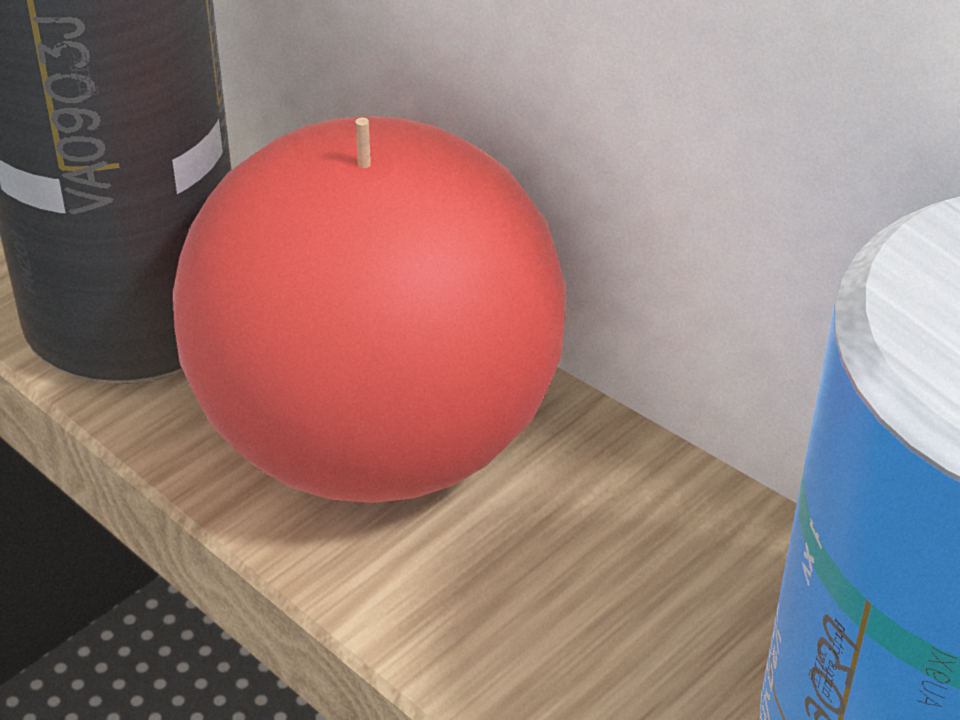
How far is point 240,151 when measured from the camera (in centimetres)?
46.0

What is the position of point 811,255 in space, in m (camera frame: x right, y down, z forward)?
(0.064, -0.020, 0.346)

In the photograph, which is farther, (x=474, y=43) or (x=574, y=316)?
(x=574, y=316)

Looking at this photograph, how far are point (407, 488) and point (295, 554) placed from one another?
3.3 cm

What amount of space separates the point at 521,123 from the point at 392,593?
0.338 feet

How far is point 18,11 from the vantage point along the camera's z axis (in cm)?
34.2

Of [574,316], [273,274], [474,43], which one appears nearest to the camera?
[273,274]

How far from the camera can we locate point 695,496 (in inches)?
15.33

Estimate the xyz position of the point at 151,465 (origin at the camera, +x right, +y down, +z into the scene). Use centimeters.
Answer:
(-7.3, 2.3, 39.5)

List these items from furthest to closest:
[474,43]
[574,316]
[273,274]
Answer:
[574,316] > [474,43] > [273,274]

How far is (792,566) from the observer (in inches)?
12.04

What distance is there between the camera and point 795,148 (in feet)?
1.10

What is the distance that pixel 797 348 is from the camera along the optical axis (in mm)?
362

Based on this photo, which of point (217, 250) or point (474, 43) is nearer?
point (217, 250)

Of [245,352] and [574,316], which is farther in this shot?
[574,316]

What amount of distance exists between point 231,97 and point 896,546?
241 mm

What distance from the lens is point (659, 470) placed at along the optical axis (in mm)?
395

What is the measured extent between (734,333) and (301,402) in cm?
9.3

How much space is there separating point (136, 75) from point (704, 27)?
0.369 feet

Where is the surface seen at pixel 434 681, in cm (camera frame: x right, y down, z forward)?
(-0.9, 6.3, 35.3)

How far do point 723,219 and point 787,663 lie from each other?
92mm

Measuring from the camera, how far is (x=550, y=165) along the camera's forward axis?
0.38 metres

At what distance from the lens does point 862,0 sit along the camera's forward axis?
306 mm
